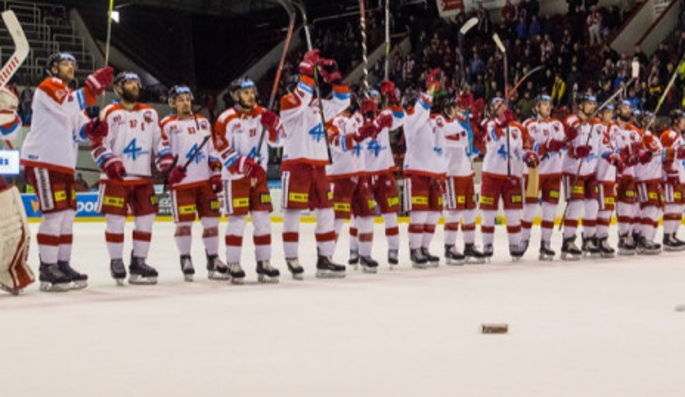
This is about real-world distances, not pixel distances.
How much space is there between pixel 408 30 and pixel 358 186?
72.3ft

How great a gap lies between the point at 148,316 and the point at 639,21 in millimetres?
23335

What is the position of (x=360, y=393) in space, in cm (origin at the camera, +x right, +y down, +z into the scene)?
(7, 68, 383)

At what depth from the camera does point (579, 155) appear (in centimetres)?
1113

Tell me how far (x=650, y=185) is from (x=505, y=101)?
1.98m

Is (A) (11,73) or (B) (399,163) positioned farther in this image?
(B) (399,163)

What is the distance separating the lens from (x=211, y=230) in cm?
908

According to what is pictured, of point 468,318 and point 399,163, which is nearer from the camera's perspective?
point 468,318

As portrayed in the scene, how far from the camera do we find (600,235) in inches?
454

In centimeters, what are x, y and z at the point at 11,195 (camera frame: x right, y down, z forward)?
(-227, -2, 767)

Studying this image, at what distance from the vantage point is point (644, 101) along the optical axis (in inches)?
909

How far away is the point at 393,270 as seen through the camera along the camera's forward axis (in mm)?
9995

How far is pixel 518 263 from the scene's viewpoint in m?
10.7

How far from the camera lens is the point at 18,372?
14.4 feet

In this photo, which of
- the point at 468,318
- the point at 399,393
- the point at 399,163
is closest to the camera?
the point at 399,393

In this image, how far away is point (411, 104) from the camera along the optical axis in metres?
10.4

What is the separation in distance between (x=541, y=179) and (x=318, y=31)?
24017 millimetres

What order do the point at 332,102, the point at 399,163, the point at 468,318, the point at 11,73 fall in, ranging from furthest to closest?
the point at 399,163
the point at 332,102
the point at 11,73
the point at 468,318

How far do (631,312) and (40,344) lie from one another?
319cm

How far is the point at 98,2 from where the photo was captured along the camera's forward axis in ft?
96.1

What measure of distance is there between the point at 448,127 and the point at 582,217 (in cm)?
192

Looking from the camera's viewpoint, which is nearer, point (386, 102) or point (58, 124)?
point (58, 124)

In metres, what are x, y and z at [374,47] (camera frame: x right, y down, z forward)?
(0.94, -4.43, 32.12)
